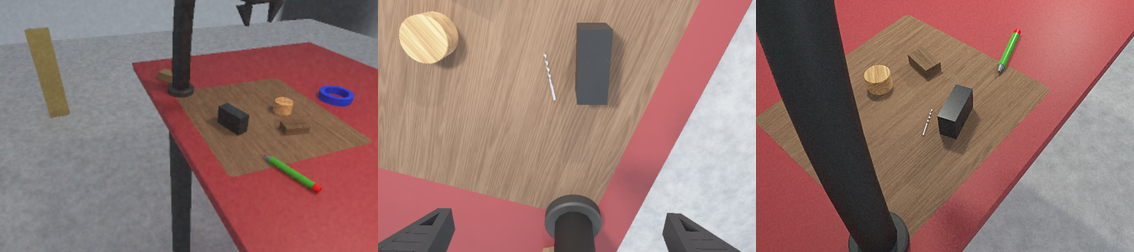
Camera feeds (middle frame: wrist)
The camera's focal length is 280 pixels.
| TCP correction for the cylinder | 5.7 inches left, 0.8 inches up |
| fingertip approach offset of the drill bit | 10.6 inches |
| the cylinder depth along approach from the jaw tips | 9.3 inches |
| fingertips to the block near <592, 62> along approach axis | 8.6 inches |
| the drill bit lateral offset from the gripper axis | 0.6 inches left |
| the block near <592, 62> side relative to gripper (left/right) | Right |
